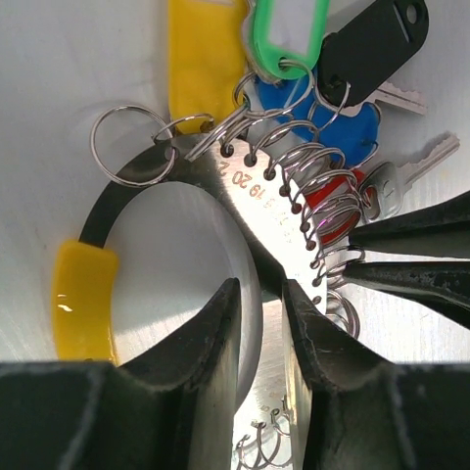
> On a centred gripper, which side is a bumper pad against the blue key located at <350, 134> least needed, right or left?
left
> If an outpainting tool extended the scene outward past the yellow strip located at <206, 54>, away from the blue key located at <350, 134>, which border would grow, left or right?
left
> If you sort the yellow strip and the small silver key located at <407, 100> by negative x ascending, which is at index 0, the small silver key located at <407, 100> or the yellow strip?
the small silver key
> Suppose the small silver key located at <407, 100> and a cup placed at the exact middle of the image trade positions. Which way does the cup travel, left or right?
right
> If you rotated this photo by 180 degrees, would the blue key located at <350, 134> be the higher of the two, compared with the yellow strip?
yes
